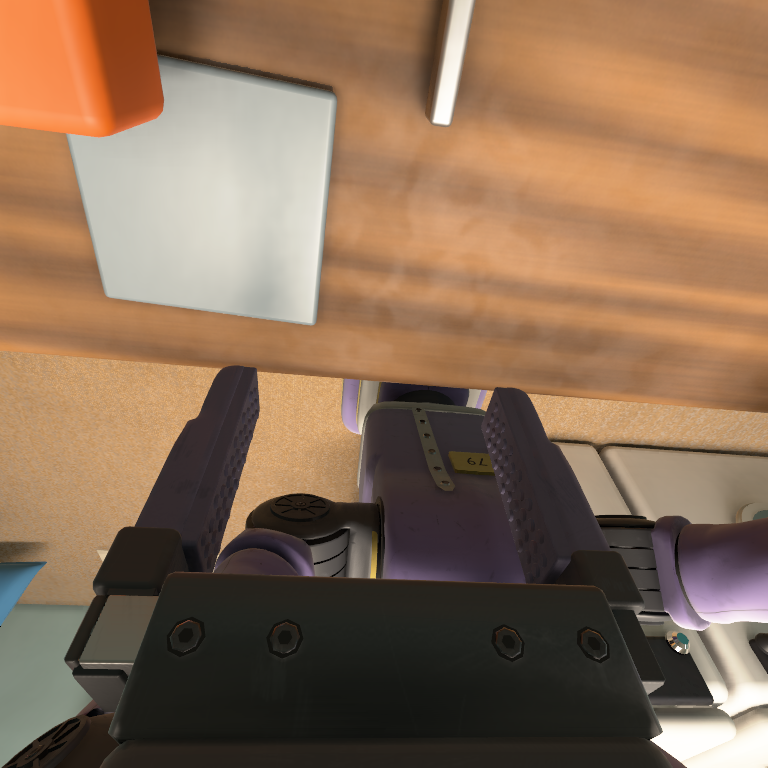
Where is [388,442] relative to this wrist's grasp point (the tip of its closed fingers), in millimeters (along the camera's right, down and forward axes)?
(8, 64, 374)

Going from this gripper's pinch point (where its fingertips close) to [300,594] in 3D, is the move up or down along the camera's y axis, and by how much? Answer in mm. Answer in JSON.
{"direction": "down", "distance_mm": 27}

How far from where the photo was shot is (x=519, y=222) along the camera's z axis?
0.885 ft

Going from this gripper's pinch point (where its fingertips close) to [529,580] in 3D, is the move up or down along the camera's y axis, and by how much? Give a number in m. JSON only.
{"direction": "down", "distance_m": 0.039}

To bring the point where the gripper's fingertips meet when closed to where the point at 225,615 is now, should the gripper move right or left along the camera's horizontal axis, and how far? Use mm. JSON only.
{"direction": "left", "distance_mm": 20}

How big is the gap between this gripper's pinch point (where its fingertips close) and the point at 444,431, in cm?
42.3

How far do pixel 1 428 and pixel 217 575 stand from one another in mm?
1922

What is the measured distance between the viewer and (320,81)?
222 mm

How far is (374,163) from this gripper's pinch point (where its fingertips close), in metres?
0.17

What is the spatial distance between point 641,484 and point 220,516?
1667 millimetres

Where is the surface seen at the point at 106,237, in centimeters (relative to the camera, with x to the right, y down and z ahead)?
(-16.7, -8.8, 26.0)

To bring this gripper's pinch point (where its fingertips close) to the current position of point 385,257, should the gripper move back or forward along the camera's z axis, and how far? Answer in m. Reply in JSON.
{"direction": "forward", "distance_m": 0.151}

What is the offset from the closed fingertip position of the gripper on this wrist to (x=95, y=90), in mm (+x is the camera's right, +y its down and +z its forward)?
(-93, -101, 12)

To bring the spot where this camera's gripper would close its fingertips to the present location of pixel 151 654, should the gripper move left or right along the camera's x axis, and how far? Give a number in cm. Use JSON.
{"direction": "left", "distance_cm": 2.7}

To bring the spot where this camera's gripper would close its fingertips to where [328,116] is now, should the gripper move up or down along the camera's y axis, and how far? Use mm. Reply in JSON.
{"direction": "up", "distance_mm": 144}

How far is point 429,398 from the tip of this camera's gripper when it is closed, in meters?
0.52

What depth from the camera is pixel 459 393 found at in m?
0.67

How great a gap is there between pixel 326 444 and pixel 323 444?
1.1 centimetres

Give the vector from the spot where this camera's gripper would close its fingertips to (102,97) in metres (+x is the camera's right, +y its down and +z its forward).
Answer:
(-0.092, -0.100, 0.015)

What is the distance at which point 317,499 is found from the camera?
408 millimetres
